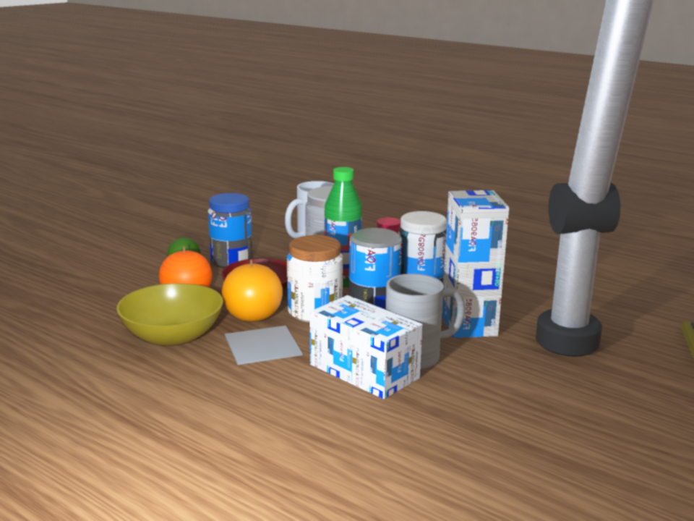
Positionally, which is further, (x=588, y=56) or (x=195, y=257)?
(x=588, y=56)

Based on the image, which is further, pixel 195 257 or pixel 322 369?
pixel 195 257

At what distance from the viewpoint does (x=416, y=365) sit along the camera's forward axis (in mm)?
1031

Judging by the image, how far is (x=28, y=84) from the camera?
2.893 meters

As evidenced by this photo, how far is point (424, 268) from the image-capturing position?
123.0 centimetres

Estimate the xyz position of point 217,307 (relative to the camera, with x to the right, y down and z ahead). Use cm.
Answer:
(-17.6, 6.3, 114.7)

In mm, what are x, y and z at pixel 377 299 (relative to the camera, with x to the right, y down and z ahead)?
(44, 56, 1197)

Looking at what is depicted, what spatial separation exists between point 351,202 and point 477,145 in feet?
3.200

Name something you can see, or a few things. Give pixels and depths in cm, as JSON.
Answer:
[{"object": "tile", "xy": [262, 344], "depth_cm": 111.7}, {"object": "jar", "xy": [230, 229], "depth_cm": 133.8}]

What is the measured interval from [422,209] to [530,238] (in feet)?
0.792

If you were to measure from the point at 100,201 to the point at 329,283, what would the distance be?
72.1 cm

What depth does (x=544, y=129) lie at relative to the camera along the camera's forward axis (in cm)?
233.4

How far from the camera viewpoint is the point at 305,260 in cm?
115.2

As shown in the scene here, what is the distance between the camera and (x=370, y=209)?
65.46 inches

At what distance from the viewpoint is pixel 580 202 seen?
1.034 meters

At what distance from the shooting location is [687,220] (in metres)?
1.624

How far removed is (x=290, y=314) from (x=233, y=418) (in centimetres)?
28.0

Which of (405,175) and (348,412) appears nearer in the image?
(348,412)
